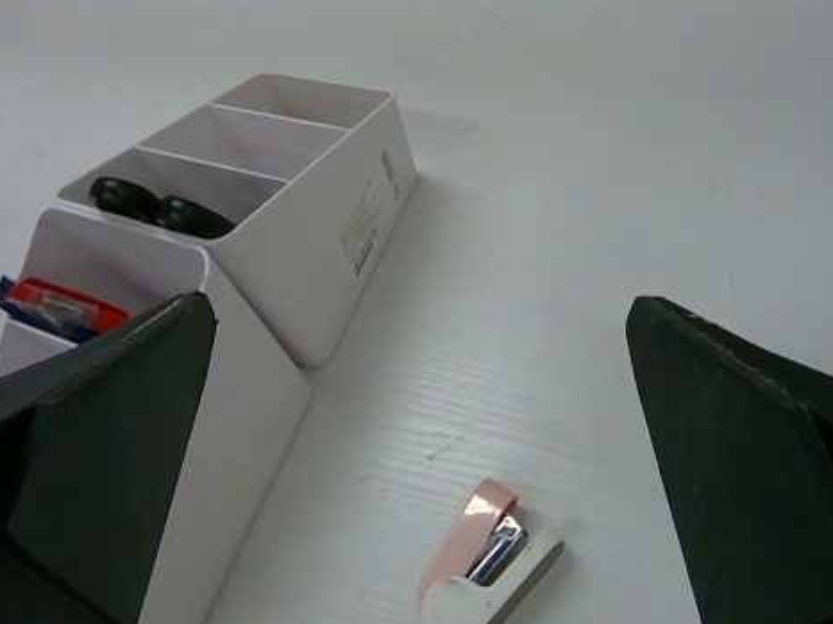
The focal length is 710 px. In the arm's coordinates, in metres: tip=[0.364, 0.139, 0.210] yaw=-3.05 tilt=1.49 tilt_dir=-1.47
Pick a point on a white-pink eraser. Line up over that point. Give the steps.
White-pink eraser: pixel (490, 555)
Where the gripper would land: (508, 519)
Gap right in the image ≈ -0.008 m
Gap up in the image ≈ -0.013 m
Image right, in the arm's axes = (cos(yaw), sin(yaw)) = (cos(-3.05), sin(-3.05)) = (-0.996, -0.091)
Image up, in the arm's axes = (-sin(yaw), cos(yaw)) = (0.091, -0.996)
Move = gap right * image right + gap up * image up = -0.008 * (-0.996, -0.091) + (-0.013) * (0.091, -0.996) = (0.007, 0.014) m
Goal = tip + move = (0.364, 0.139) + (0.007, 0.014) = (0.371, 0.153) m
Length of the move = sqrt(0.007^2 + 0.014^2) = 0.016 m
Lined up to begin with (within 0.02 m)? 0.016 < 0.02, so yes
